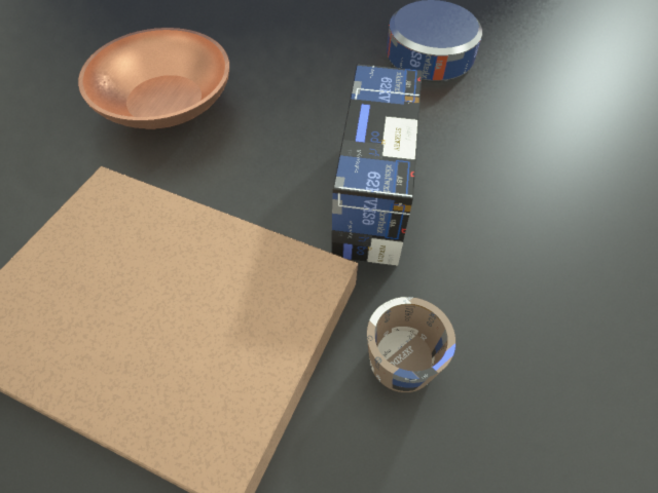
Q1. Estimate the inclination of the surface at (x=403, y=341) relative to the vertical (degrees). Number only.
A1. 90

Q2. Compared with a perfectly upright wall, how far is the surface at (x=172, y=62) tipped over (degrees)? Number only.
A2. 52

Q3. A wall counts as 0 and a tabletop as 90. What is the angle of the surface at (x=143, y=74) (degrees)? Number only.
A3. 57

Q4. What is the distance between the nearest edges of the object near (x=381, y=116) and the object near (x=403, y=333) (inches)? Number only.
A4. 2

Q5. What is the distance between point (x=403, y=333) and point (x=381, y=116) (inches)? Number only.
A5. 6

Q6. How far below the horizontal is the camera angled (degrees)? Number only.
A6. 56

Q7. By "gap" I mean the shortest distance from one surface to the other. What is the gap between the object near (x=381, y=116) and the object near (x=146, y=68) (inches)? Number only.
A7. 4

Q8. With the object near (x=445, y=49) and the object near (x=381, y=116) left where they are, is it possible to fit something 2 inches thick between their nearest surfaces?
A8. Yes.

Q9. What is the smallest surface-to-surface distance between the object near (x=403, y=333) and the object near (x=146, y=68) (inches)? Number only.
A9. 9

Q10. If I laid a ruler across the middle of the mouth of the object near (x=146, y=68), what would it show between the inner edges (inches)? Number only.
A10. 5

